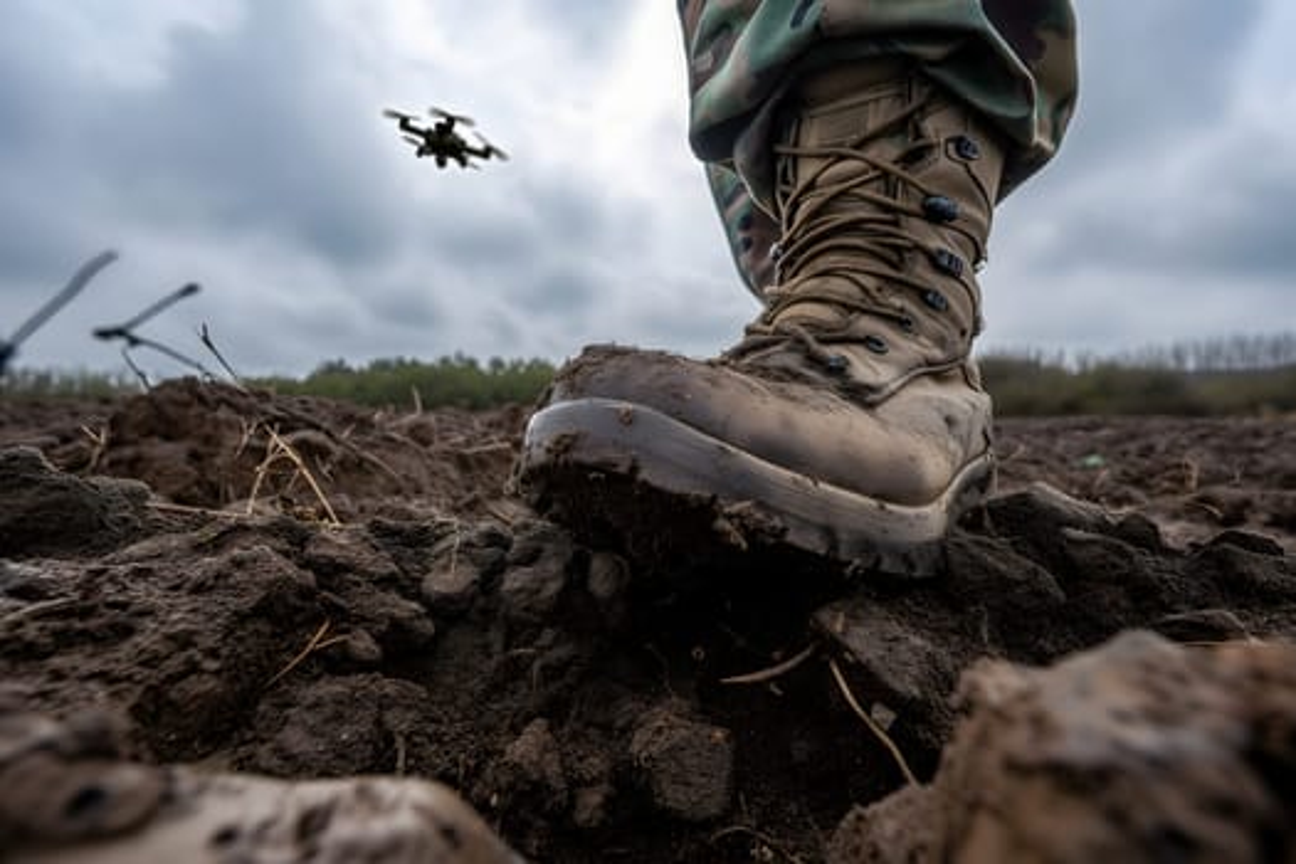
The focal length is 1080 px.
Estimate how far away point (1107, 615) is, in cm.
58.7
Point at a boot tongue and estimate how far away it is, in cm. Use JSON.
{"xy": [840, 129], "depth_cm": 71.0}
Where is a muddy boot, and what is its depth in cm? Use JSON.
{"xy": [815, 359], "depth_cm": 63.2}
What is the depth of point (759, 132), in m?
0.76
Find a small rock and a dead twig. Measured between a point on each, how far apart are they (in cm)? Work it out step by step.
Small rock: pixel (685, 766), depth: about 49.0 cm
Dead twig: pixel (872, 724), depth: about 49.3 cm
Offset in the image plane: about 8.8 cm
Depth offset = 49.3 - 49.0 = 0.3 cm
Distance = sqrt(offset in the image plane^2 + depth offset^2) = sqrt(8.8^2 + 0.3^2) = 8.8 cm
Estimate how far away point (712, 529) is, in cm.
50.2
